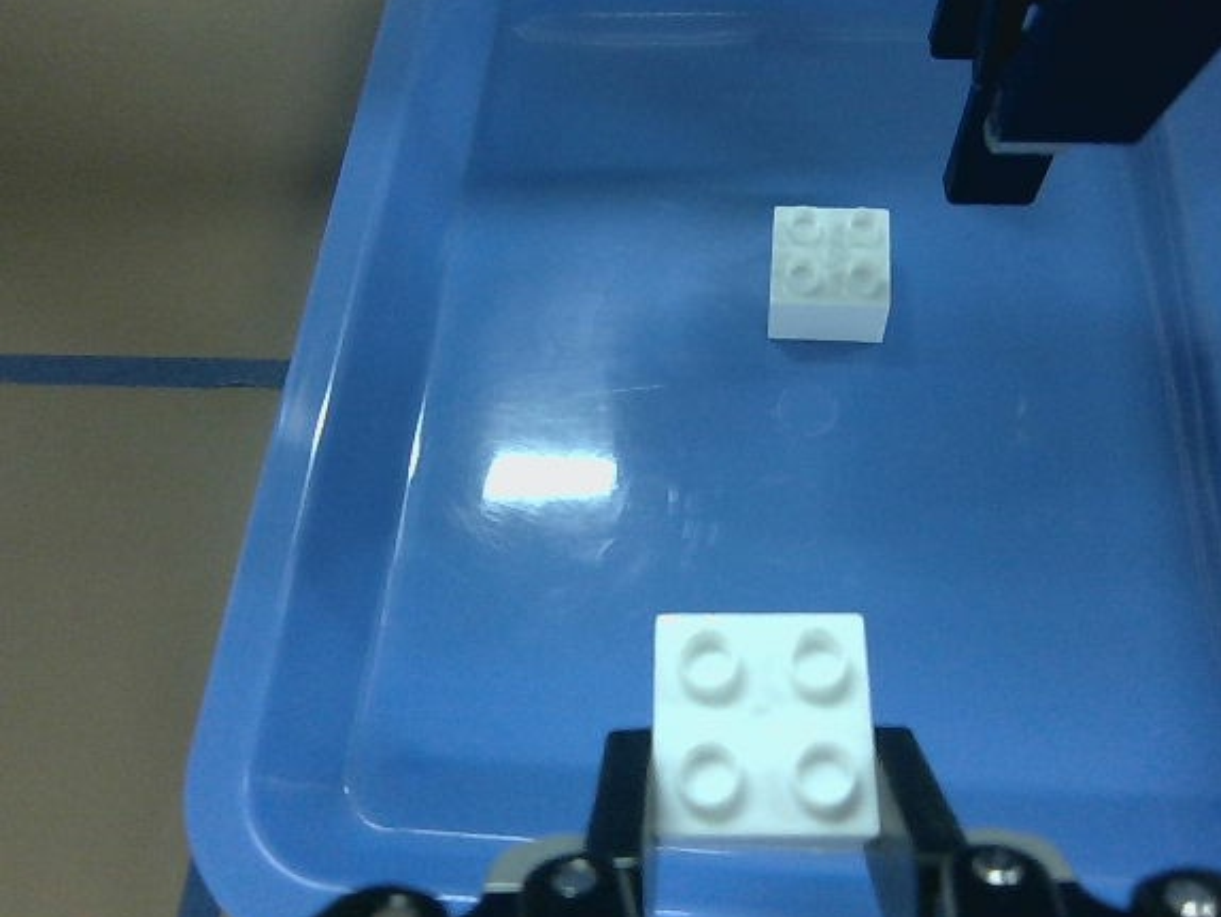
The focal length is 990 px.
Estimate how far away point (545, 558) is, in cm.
25.8
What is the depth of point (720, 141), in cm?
31.4
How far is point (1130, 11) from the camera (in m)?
0.131
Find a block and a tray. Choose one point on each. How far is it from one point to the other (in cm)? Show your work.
Block: pixel (762, 735), depth: about 14.4 cm
Tray: pixel (1079, 498), depth: about 25.5 cm
Offset in the image plane: about 9.5 cm
Depth offset = 25.5 - 14.4 = 11.1 cm
Straight-line distance = sqrt(offset in the image plane^2 + depth offset^2) = sqrt(9.5^2 + 11.1^2) = 14.6 cm
